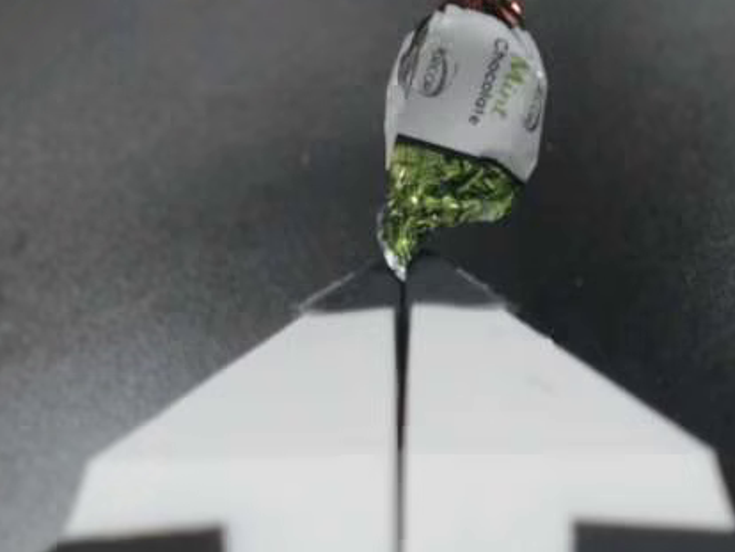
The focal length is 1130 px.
- From this vantage point, how far off is the spot at pixel [569, 55]? I need it in m. A rough figure will do. Answer in JSON.
- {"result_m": 0.40}
- Say the depth of the spot at pixel [547, 123]. I need it in m. A rough figure will do. Answer in JSON.
- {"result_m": 0.39}
- Range to the spot at pixel [595, 283]? I need it in m. A rough figure will do. Answer in JSON.
- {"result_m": 0.36}
- Give the 3D distance separating the spot at pixel [569, 55] and the spot at pixel [23, 171]. I need it in m. A rough figure will do. Answer in JSON.
- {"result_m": 0.21}
- Could you work out the distance between the spot at pixel [595, 283] and the spot at pixel [254, 315]? I need it in m. A rough figure will do. Answer in JSON.
- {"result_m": 0.12}
